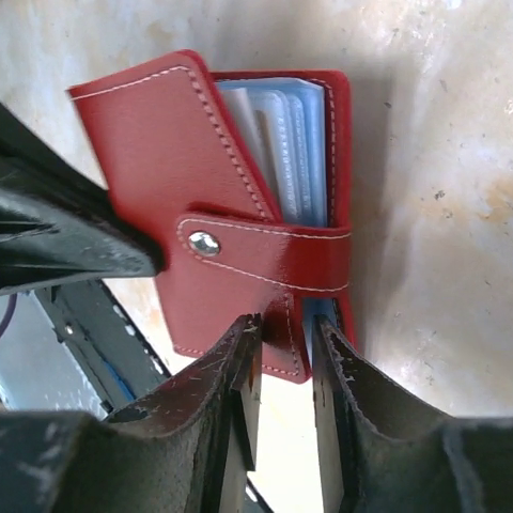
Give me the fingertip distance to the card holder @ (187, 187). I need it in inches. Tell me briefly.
From the fingertips, the distance to the card holder @ (187, 187) comes to 2.0 inches.
